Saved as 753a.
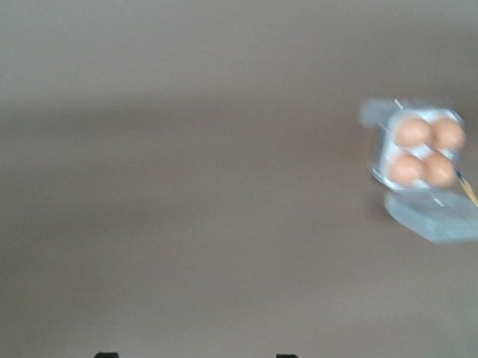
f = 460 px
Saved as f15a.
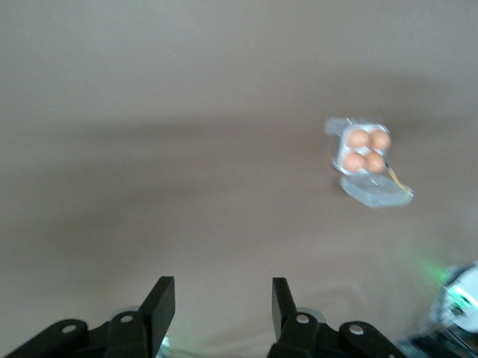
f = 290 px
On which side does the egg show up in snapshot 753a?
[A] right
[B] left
A
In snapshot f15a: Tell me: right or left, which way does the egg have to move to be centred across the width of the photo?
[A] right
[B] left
B
